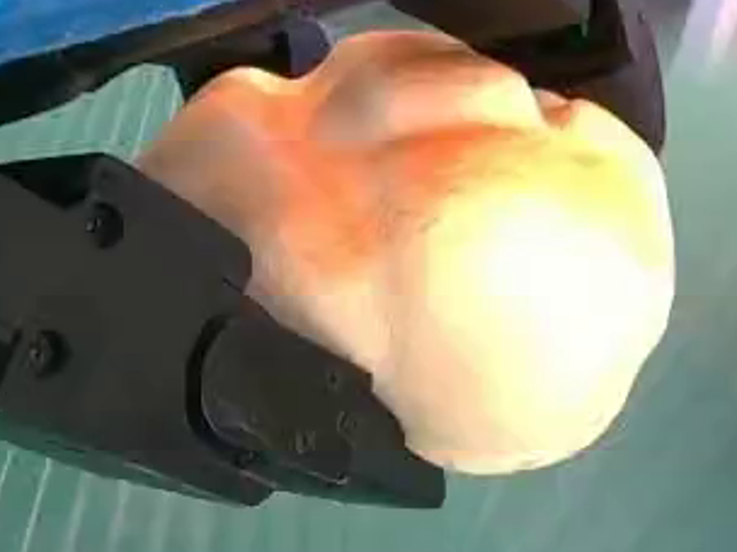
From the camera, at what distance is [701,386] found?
11.44 inches

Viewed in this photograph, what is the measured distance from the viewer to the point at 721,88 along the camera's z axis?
47.6 cm

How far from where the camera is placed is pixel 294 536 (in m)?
0.24

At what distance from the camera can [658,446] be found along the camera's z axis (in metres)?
0.27

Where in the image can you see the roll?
[452,245]
